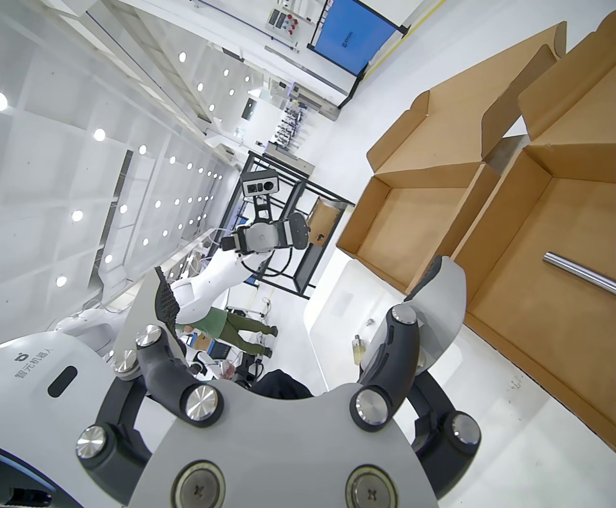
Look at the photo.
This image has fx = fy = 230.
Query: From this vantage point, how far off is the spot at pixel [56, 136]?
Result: 2.81 m
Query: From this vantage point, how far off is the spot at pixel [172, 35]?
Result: 3.66 m
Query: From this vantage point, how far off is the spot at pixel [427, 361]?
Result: 0.07 m
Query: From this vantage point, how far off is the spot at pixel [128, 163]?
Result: 4.11 m
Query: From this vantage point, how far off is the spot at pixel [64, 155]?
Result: 3.00 m
